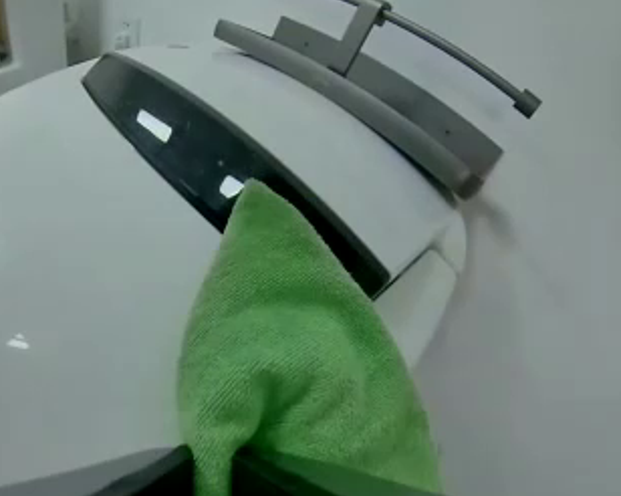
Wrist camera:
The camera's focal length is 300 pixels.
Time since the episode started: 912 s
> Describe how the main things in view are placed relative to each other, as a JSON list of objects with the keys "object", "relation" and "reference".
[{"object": "dark glossy strip", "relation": "on", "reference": "white curved object"}, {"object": "green cloth", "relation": "in", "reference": "gripper"}, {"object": "grey curved piece with a rod", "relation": "next to", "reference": "white curved object"}]
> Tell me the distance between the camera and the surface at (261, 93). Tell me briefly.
22.1 centimetres or so.
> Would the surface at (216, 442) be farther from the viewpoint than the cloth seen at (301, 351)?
no
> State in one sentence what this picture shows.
A gripper holds a green cloth against a glossy white curved object with a dark shiny strip on it.
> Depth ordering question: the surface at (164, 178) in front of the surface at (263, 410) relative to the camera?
no
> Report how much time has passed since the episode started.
912 s
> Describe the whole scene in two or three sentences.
A green, textured cloth is held in a dark gripper at the bottom of the view, with its tip over a dark glossy strip on a smooth white object. Beyond the strip is a grey curved piece with a thin rod attached to it. The background is mostly pale and plain, and bright reflections show on the shiny surfaces.
